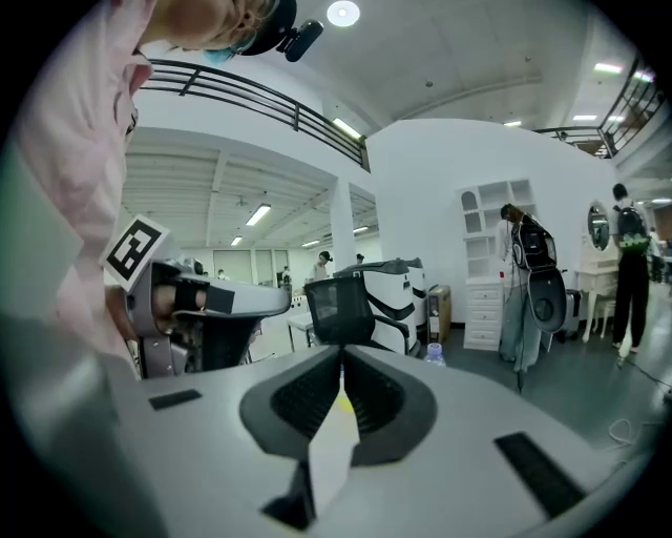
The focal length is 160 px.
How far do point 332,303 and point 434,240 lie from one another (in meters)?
1.766

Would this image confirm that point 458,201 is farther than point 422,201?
No

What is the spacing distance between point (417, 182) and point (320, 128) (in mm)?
1866

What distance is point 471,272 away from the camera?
5.329ft

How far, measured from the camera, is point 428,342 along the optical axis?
158.5 centimetres

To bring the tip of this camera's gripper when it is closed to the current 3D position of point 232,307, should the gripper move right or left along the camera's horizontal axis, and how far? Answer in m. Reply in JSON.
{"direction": "left", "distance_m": 0.084}

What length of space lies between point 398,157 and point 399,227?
124.5cm

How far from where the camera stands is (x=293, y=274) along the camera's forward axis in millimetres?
5372

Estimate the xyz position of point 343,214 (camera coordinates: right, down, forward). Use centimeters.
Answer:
(0.7, -69.8, 205.9)

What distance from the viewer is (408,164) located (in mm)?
2185

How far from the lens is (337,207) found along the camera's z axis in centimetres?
210.0

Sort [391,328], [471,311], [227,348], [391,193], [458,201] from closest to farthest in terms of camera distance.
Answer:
[227,348] < [391,328] < [471,311] < [458,201] < [391,193]

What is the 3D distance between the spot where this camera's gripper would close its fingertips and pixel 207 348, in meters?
0.134

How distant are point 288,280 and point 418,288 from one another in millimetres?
4467

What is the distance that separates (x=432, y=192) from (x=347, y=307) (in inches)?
80.38

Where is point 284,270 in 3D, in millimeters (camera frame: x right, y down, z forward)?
(-2095, 132, 5368)

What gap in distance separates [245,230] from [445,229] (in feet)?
16.286

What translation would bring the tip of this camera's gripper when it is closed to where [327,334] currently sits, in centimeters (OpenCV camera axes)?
(-10.3, 40.3, 90.2)

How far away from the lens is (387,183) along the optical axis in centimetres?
248.7

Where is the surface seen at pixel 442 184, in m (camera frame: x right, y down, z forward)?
(1.402, -1.168, 1.873)

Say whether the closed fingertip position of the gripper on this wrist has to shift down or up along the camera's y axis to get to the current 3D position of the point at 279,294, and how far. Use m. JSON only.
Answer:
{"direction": "up", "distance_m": 0.027}

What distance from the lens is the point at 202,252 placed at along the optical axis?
4319 millimetres

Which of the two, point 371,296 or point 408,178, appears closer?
point 371,296

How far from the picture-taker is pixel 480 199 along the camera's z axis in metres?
1.439

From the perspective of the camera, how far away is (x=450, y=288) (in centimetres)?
192.2

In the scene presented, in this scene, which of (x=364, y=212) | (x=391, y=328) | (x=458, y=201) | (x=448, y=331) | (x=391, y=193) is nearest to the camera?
(x=391, y=328)

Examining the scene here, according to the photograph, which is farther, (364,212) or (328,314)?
(364,212)
